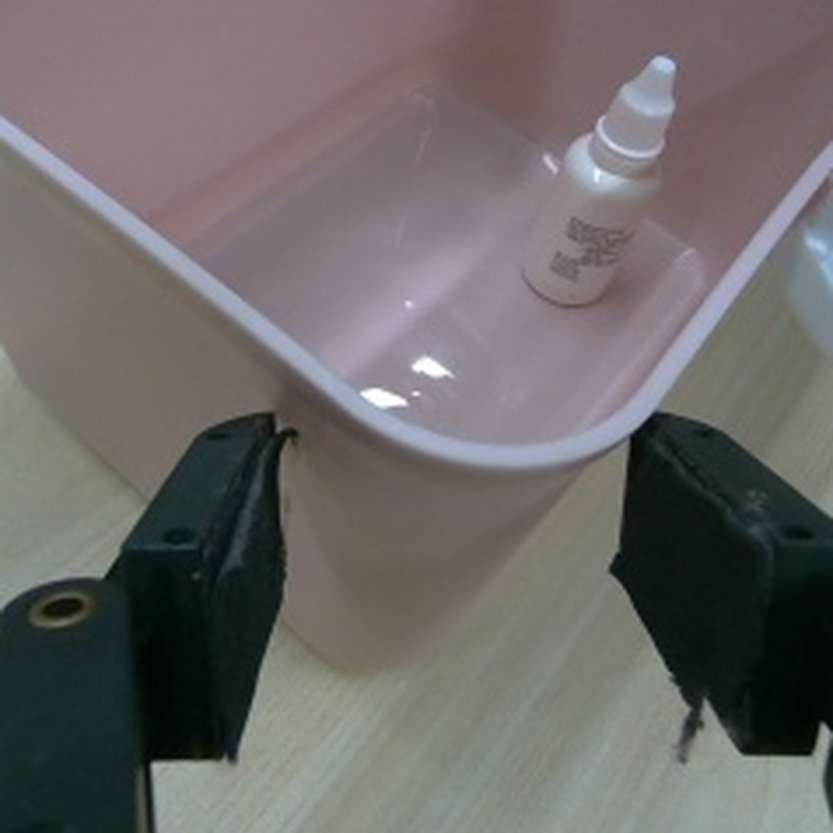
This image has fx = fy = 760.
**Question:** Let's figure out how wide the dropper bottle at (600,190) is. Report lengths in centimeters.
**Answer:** About 2.8 cm.

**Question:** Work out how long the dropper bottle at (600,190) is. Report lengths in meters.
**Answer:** About 0.083 m.

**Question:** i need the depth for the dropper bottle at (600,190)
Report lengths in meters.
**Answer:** About 0.224 m.

